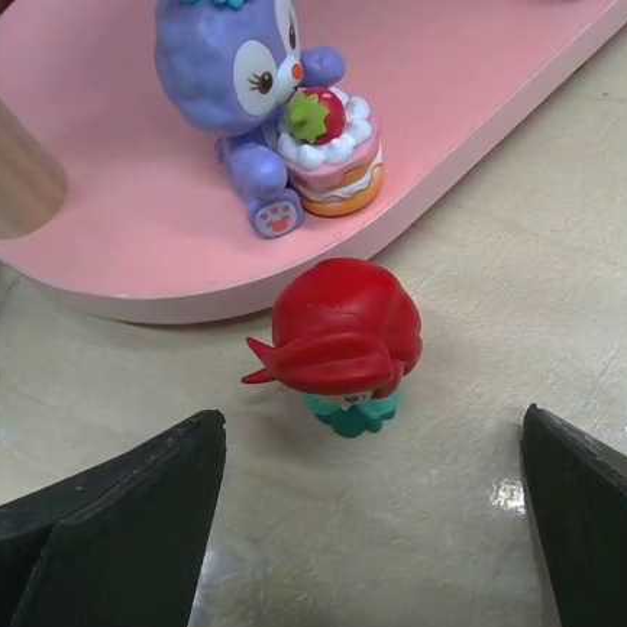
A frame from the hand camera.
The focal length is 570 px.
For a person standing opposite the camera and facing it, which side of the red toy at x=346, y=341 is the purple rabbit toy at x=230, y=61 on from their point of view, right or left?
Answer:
right
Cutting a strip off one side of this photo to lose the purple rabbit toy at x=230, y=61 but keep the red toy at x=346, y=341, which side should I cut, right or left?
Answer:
left
